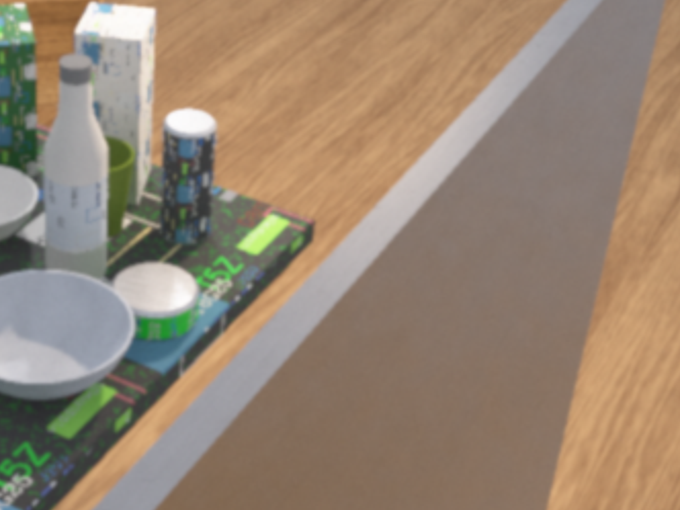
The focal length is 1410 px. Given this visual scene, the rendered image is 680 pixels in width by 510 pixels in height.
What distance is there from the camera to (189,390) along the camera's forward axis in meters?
2.186

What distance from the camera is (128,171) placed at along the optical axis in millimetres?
1400

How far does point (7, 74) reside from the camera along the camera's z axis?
4.732 ft

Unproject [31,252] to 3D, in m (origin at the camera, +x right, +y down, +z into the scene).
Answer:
(-0.311, -0.001, 1.403)

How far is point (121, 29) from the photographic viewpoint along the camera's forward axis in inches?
55.08

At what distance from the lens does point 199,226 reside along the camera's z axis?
143.1 centimetres

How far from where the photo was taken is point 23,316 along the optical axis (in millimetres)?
1291

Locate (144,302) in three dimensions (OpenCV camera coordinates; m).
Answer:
(-0.181, 0.044, 1.297)

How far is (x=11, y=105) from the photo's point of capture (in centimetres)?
146.4

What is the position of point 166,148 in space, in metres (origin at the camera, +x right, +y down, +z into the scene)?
(-0.172, -0.105, 1.384)

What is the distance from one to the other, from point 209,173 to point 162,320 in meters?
0.185

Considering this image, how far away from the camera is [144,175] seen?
1.518 meters

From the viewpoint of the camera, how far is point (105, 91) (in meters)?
1.419
